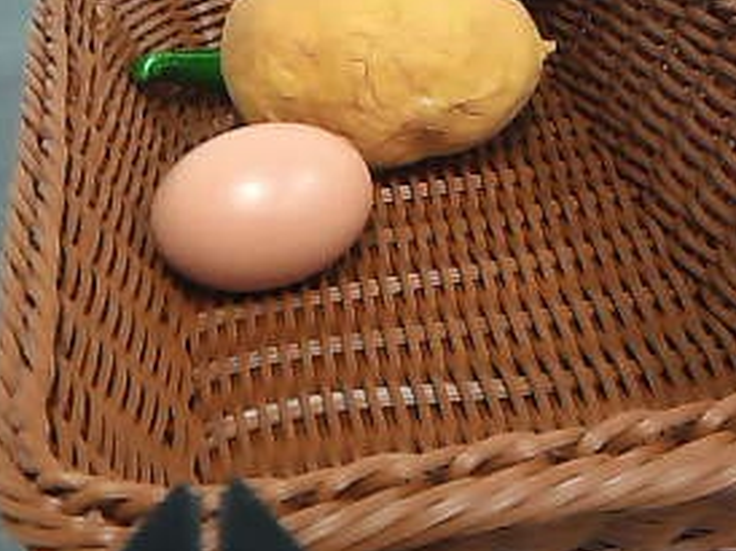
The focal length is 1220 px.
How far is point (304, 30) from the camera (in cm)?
34.2
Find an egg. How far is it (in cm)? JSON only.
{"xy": [264, 200], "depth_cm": 30.7}
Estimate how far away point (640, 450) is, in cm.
19.5
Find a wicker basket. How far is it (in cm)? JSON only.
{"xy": [629, 340], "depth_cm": 29.3}
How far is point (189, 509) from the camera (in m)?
0.116
